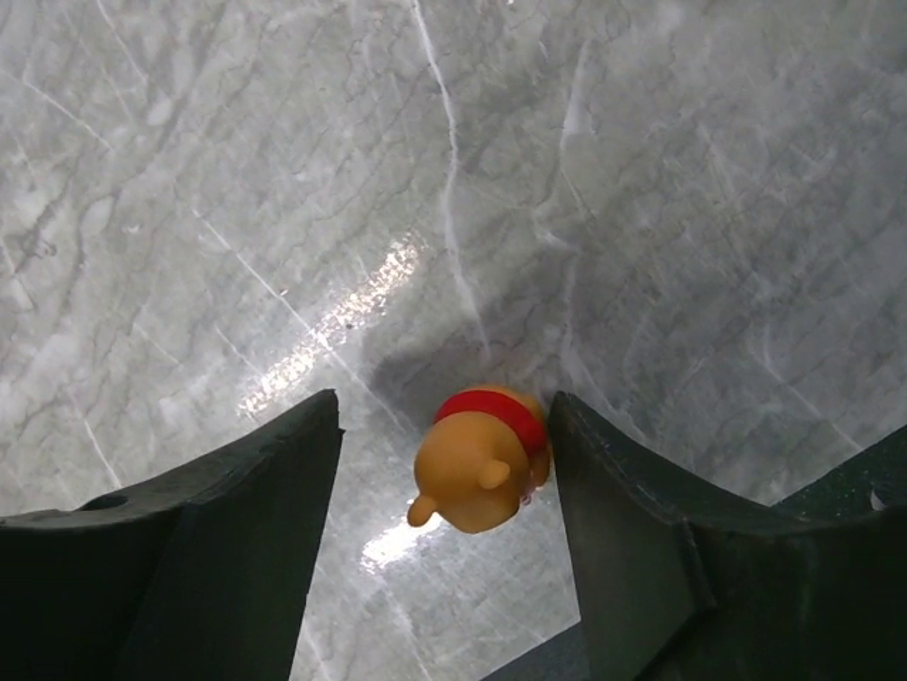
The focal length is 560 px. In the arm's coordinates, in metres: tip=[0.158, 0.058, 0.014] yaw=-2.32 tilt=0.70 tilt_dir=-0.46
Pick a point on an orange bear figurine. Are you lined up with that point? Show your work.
Orange bear figurine: pixel (483, 460)
Going straight down, the gripper lands at: (444, 406)
Offset right in the picture ≈ 0.018 m
Offset up in the picture ≈ 0.001 m
Picture right, in the arm's axes = (cos(yaw), sin(yaw)) = (cos(-2.32), sin(-2.32)) = (-0.681, -0.732)
Picture up, in the arm's axes = (-sin(yaw), cos(yaw)) = (0.732, -0.681)
Move = offset right * picture right + offset up * picture up = 0.018 * (-0.681, -0.732) + 0.001 * (0.732, -0.681) = (-0.012, -0.014) m
Target = tip + move = (0.158, 0.058) + (-0.012, -0.014) = (0.146, 0.044) m
Distance to move = sqrt((-0.012)^2 + (-0.014)^2) = 0.018 m
Lined up (within 0.02 m)? 0.018 < 0.02, so yes
